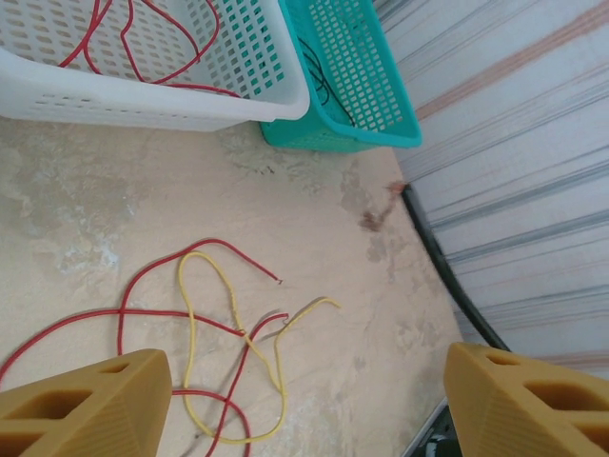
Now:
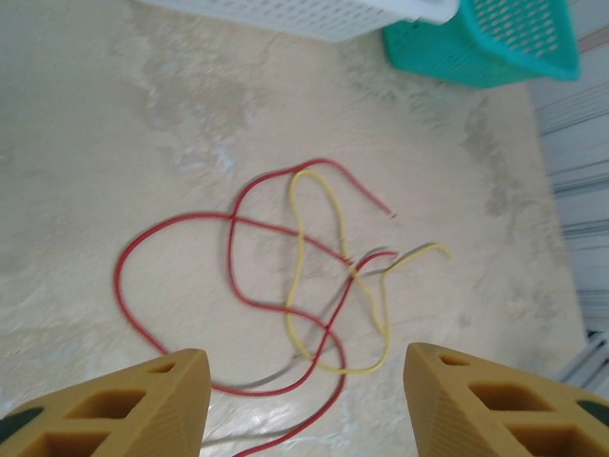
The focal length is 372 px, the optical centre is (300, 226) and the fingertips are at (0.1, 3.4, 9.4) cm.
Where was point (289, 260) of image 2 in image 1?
[183, 341]
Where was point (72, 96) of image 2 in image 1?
out of view
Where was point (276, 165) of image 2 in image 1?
[163, 252]
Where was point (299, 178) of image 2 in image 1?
[187, 260]
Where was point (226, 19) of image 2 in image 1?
[100, 124]
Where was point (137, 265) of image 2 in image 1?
[17, 379]
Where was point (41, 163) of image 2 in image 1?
out of view
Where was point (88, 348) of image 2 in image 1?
out of view
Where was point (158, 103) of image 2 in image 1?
[33, 211]
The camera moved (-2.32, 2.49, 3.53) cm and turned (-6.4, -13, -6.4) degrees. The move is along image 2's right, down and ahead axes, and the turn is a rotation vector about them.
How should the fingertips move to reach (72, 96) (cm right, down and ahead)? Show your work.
Same point in image 1: out of view, so can't triangulate
Depth ≈ 21.5 cm
Right of the camera ≈ -13.4 cm
Down from the camera ≈ -7.6 cm
Offset = (right, down, depth) - fingertips = (-13.4, -7.6, 21.5) - (0.1, 3.4, 9.4) = (-13.5, -11.0, 12.1) cm
Is that point where the fingertips would close? no
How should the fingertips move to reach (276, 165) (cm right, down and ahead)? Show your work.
Same point in image 1: (163, 252)
Lens distortion: small
Corrected for the turn = (163, 252) rotated by (6.4, 13, 6.4) degrees = (253, 200)
Parallax in y = 200 - 165 = 35 px
Pixels from centre = 200 - 226 = -26 px
Depth = (focal length * move down - pixels from centre * move ahead) / parallax = (372 * 2.49 - (-26) * 3.53) / 35 = (926.28 - (-91.78)) / 35 = 1018.06 / 35 = 29.1 cm
Right of the camera = (x - centre x) * depth / focal length = (276 - 300) * 29.1 / 372 = -1.9 cm
Down from the camera = (y - centre y) * depth / focal length = (165 - 226) * 29.1 / 372 = -4.8 cm
Offset = (right, down, depth) - fingertips = (-1.9, -4.8, 29.1) - (0.1, 3.4, 9.4) = (-2.0, -8.2, 19.7) cm
Is that point where the fingertips would close? no
